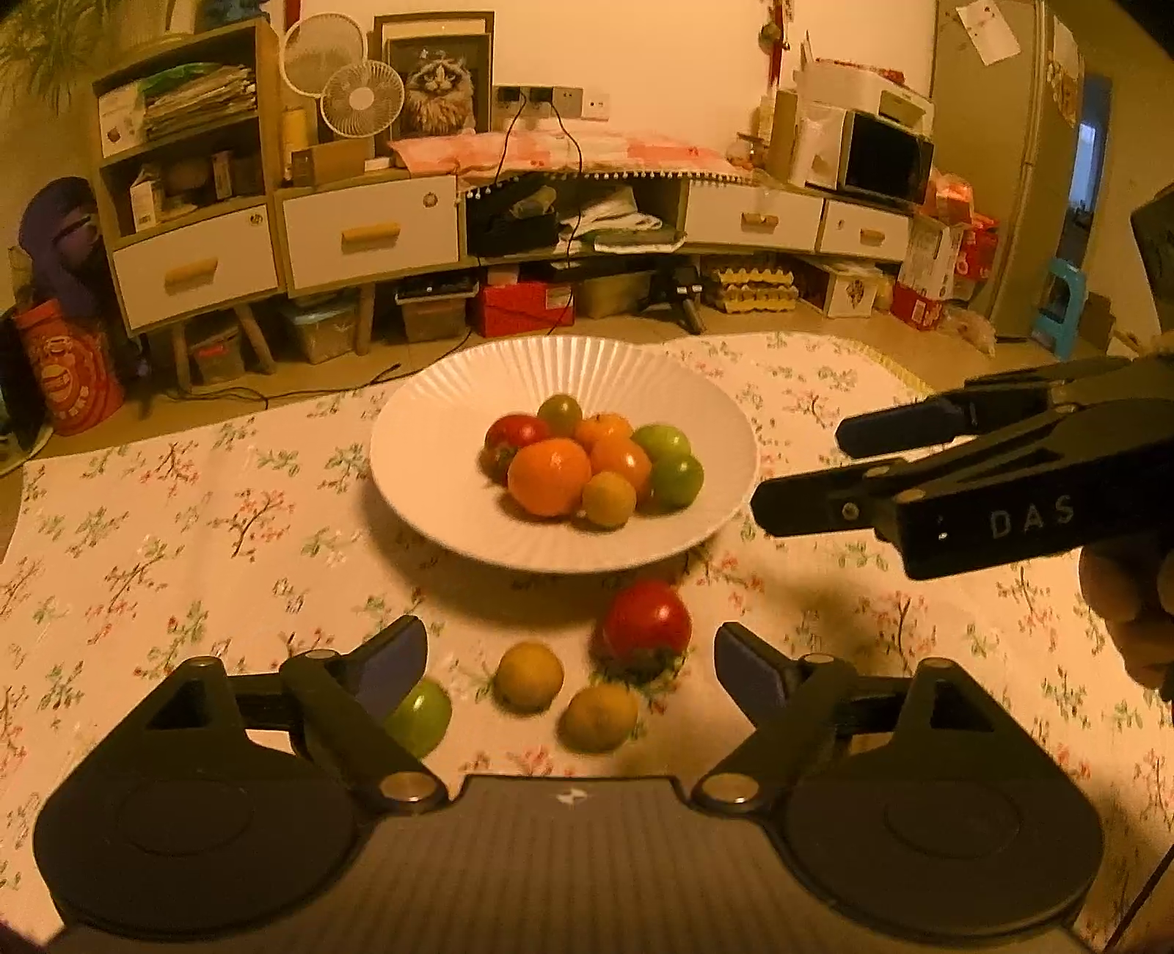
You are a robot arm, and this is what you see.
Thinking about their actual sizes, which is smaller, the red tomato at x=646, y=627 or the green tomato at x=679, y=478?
The green tomato
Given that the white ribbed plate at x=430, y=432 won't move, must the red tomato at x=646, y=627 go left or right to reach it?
Left
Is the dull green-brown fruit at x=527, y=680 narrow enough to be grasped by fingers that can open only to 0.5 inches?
No
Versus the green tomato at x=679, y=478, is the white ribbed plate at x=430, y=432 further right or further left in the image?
Left
